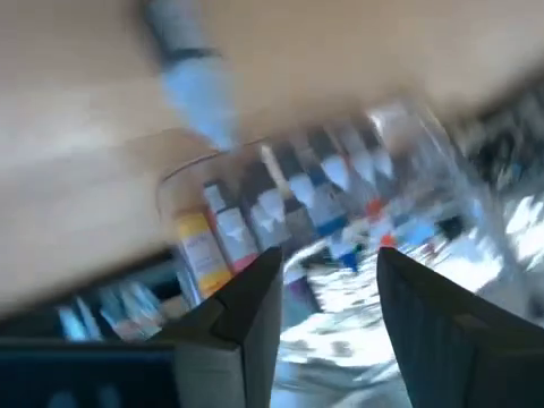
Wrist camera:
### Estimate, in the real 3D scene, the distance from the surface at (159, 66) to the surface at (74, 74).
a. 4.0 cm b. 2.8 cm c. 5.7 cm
b. 2.8 cm

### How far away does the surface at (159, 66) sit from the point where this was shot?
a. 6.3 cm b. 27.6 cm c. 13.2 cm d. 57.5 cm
c. 13.2 cm

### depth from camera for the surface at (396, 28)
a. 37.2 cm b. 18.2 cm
b. 18.2 cm

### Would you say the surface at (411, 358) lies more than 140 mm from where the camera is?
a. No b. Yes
a. No

